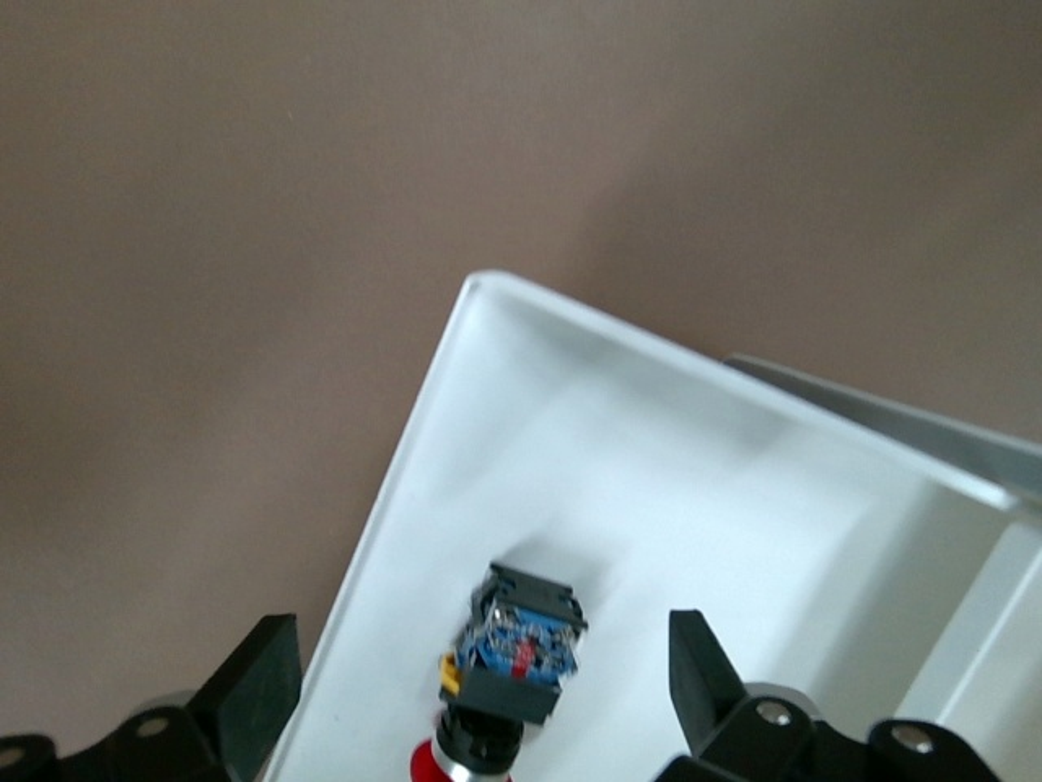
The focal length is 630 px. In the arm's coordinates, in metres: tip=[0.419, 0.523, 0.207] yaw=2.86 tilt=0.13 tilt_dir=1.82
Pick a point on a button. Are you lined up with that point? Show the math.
Button: pixel (518, 650)
Going straight down, the gripper lands at: (481, 526)
Error right in the image ≈ 0.011 m
Error up in the image ≈ -0.027 m
Image right, in the arm's axes = (cos(yaw), sin(yaw)) = (cos(2.86), sin(2.86)) = (-0.961, 0.278)
Image up, in the arm's axes = (-sin(yaw), cos(yaw)) = (-0.278, -0.961)
Move = error right × image right + error up × image up = 0.011 × (-0.961, 0.278) + (-0.027) × (-0.278, -0.961) = (-0.003, 0.029) m
Goal = tip + move = (0.419, 0.523) + (-0.003, 0.029) = (0.416, 0.552) m
Length of the move = √((-0.003)² + 0.029²) = 0.029 m
Lined up (within 0.02 m)? 0.029 ≥ 0.02, so no
